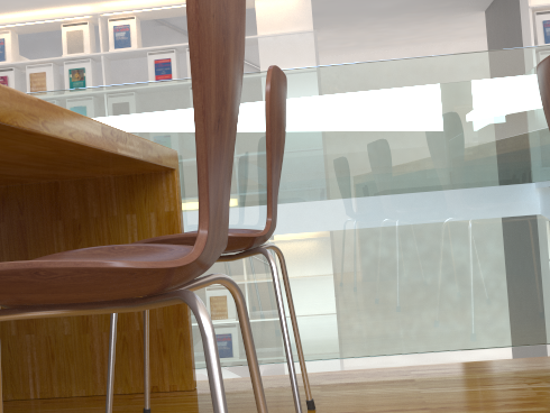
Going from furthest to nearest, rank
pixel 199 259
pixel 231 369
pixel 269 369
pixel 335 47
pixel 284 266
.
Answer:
pixel 335 47 → pixel 269 369 → pixel 231 369 → pixel 284 266 → pixel 199 259

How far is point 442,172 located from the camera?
2632 mm

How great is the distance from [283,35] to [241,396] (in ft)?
21.0

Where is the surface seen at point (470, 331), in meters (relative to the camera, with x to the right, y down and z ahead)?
(0.50, 0.32, 2.63)

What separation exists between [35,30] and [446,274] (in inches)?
275

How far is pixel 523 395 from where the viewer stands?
2.16 m

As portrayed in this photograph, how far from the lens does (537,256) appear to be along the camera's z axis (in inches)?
104

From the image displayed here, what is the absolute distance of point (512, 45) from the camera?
9.25 m

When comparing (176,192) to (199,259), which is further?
(176,192)

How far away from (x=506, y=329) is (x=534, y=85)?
63 cm

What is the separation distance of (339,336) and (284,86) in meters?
0.93

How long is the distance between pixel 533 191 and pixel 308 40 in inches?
236

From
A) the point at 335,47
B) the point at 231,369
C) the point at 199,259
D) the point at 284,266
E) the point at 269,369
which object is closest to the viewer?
the point at 199,259

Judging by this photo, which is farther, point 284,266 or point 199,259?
point 284,266

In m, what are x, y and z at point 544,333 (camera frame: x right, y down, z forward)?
(0.69, 0.33, 2.63)

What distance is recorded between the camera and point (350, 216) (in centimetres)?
262

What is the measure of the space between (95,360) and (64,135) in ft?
3.88

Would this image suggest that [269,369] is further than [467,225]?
Yes

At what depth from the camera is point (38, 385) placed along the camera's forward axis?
8.20 ft

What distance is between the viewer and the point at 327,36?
1115cm

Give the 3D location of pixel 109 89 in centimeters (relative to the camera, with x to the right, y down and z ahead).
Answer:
(-44, -31, 261)

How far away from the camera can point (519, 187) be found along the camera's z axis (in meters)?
2.64

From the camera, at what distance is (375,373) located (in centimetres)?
257
